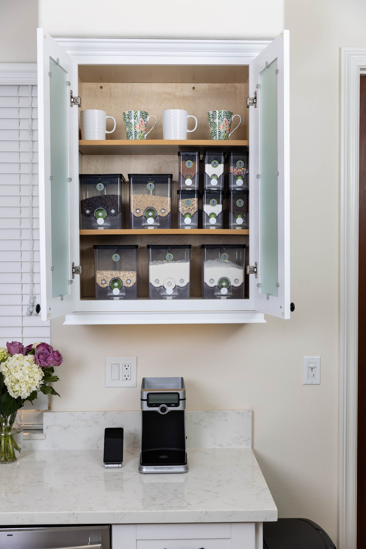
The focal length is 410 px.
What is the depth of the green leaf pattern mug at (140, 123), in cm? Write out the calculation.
Edges: (123, 121), (157, 121)
True size ≈ 12.3 cm
Size in the image = 157 - 123 = 34 px
Distance = focal length * true size / size in the image = 410 * 12.3 / 34 = 148.3 cm
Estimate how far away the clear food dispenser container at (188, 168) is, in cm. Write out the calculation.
Edges: (188, 151), (188, 189)
True size ≈ 14.1 cm
Size in the image = 189 - 151 = 38 px
Distance = focal length * true size / size in the image = 410 * 14.1 / 38 = 152.1 cm
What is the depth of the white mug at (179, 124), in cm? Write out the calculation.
Edges: (162, 124), (197, 124)
True size ≈ 12.7 cm
Size in the image = 197 - 162 = 35 px
Distance = focal length * true size / size in the image = 410 * 12.7 / 35 = 148.8 cm
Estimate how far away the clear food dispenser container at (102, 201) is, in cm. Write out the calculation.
Edges: (101, 174), (101, 229)
True size ≈ 20.0 cm
Size in the image = 229 - 174 = 55 px
Distance = focal length * true size / size in the image = 410 * 20.0 / 55 = 149.1 cm
